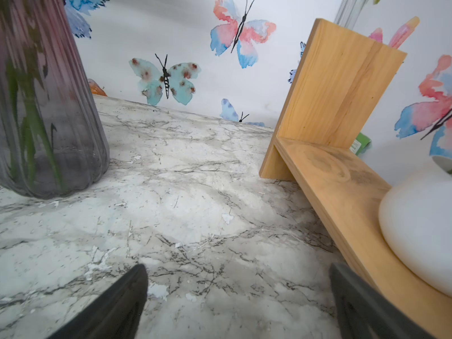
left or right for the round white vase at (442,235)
right
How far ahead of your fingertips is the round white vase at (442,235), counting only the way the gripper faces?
approximately 0.039 metres
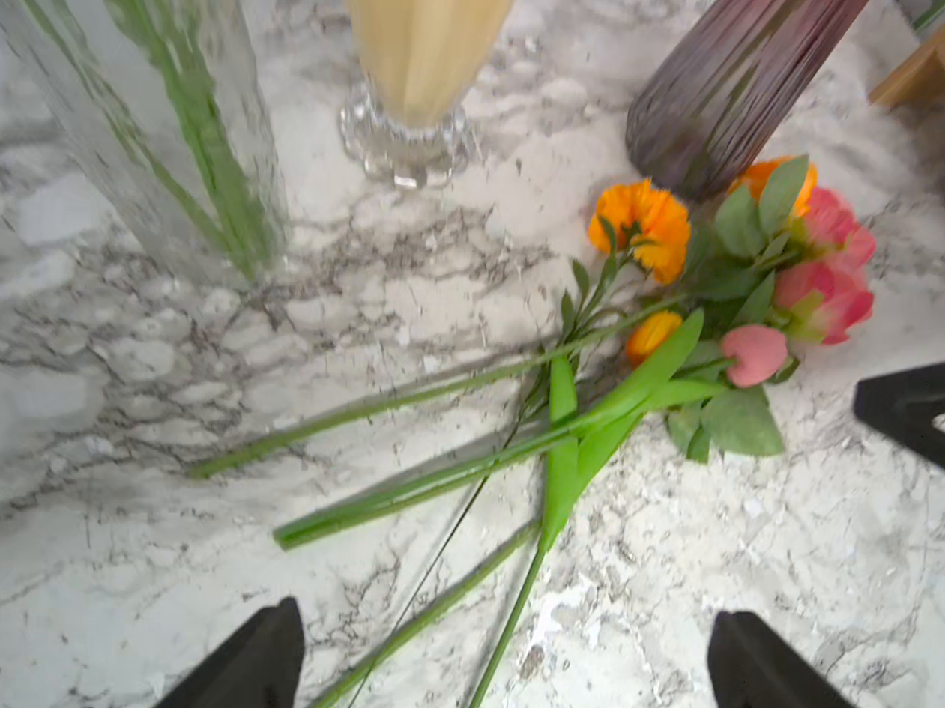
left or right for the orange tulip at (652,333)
right
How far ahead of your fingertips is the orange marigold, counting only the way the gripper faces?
approximately 0.286 metres
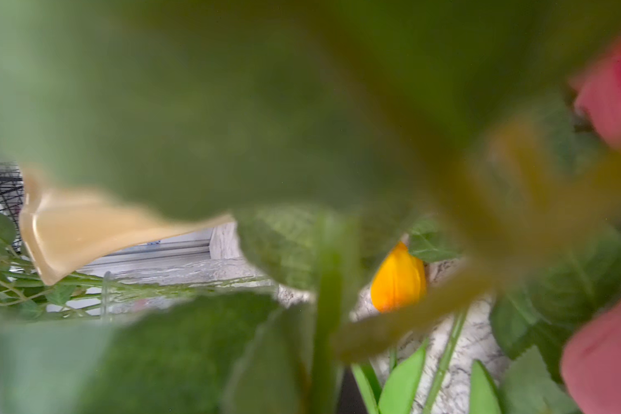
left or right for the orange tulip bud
right
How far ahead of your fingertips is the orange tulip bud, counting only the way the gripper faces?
approximately 0.068 metres
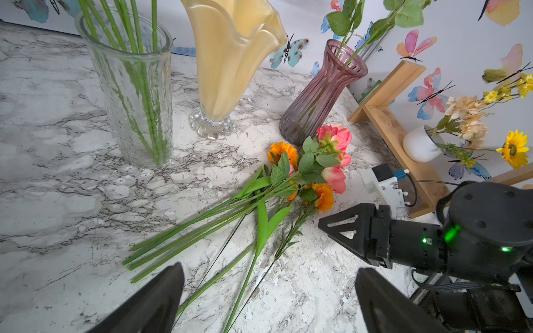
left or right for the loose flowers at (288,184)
right
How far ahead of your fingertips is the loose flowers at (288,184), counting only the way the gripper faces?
approximately 0.260 metres
